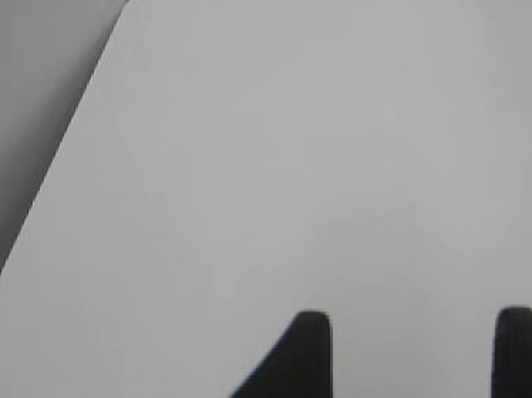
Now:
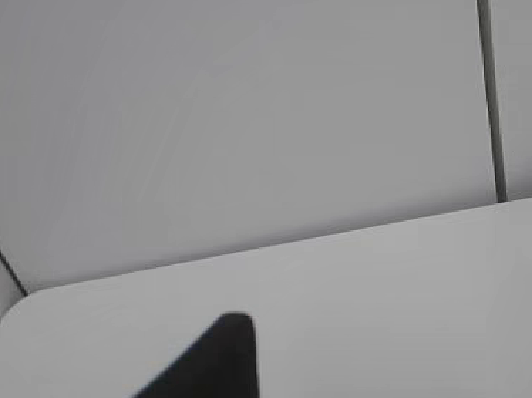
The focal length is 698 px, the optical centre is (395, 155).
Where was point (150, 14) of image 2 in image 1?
out of view
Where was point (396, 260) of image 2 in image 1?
out of view
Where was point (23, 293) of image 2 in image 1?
out of view
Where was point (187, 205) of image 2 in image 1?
out of view
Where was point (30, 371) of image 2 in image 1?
[149, 30]
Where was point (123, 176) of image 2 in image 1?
out of view
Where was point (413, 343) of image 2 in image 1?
[422, 23]
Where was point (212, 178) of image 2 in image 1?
out of view
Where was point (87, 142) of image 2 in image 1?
out of view
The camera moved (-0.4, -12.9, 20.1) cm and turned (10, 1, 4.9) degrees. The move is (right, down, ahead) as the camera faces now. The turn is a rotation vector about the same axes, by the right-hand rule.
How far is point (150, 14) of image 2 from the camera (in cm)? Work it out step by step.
Match in image 1: out of view, so can't triangulate
Depth by eye ~ 45.6 cm
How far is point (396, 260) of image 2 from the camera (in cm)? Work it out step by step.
Match in image 1: out of view, so can't triangulate
Depth by eye ~ 51.1 cm
